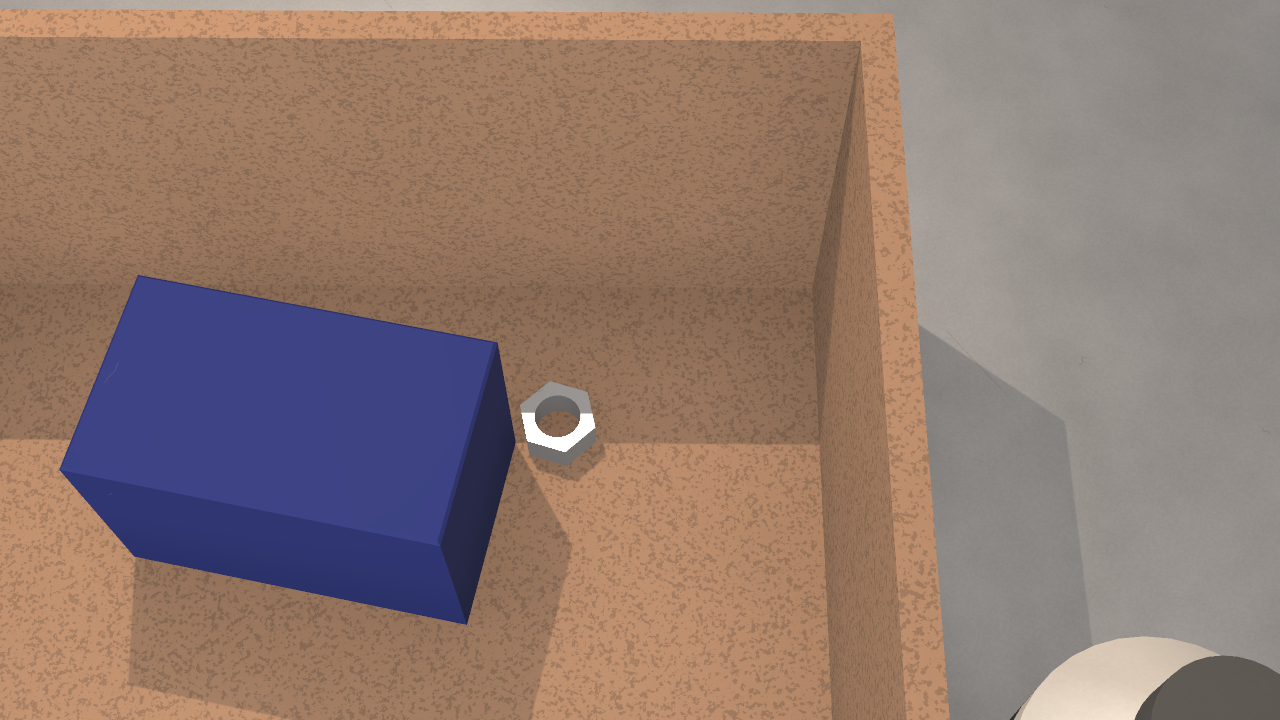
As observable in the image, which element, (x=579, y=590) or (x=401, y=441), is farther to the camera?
(x=579, y=590)

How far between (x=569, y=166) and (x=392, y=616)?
12.9 cm

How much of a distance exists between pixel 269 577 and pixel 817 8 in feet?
0.833

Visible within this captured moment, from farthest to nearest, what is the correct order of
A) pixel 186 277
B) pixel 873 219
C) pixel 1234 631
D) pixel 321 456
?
pixel 186 277 → pixel 1234 631 → pixel 321 456 → pixel 873 219

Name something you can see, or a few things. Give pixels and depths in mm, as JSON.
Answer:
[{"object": "nut", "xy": [558, 402], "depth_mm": 445}]

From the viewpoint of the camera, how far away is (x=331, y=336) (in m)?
0.390

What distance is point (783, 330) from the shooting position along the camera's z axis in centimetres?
46.2

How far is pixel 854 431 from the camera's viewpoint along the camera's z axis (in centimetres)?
37.0

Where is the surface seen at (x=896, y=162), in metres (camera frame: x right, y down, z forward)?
(0.057, -0.044, 0.348)

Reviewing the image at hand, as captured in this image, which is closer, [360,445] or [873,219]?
[873,219]

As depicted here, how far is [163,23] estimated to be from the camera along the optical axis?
366 mm

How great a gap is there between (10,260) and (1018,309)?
0.969ft

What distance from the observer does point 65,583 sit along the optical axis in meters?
0.428

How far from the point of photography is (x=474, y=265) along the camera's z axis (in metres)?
0.457

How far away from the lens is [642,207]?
42.8 centimetres

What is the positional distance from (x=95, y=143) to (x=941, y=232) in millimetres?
244

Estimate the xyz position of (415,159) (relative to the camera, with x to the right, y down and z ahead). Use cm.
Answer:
(-5.8, -5.2, 40.8)

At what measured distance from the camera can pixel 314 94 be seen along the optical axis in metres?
0.383
